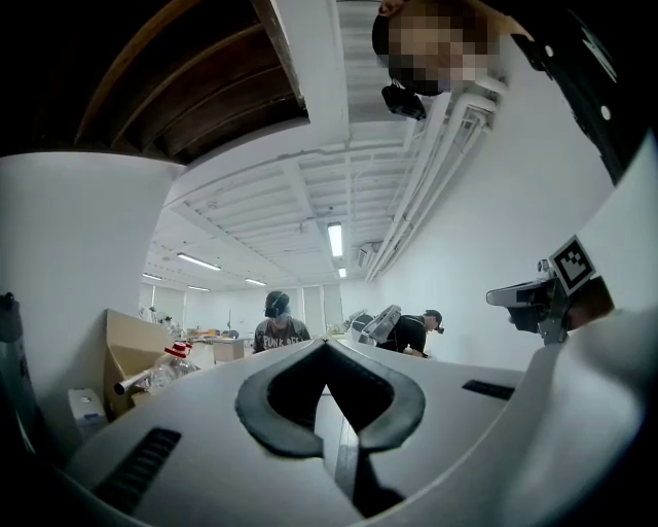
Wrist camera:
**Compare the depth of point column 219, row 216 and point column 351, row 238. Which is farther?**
Comparing point column 351, row 238 and point column 219, row 216, the more distant object is point column 351, row 238.

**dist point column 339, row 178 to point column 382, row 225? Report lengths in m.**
Point column 339, row 178 and point column 382, row 225 sit about 1.43 m from each other.

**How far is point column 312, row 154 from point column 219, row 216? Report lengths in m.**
The distance from point column 312, row 154 to point column 219, row 216 is 1.85 m.

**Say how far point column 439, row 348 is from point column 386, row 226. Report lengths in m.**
The actual distance between point column 439, row 348 and point column 386, row 226 is close to 2.27 m.

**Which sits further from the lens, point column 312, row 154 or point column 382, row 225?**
Out of point column 382, row 225 and point column 312, row 154, the one further from the camera is point column 382, row 225.

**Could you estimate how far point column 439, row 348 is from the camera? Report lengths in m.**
Along the camera's viewing axis, point column 439, row 348 is 1.83 m out.

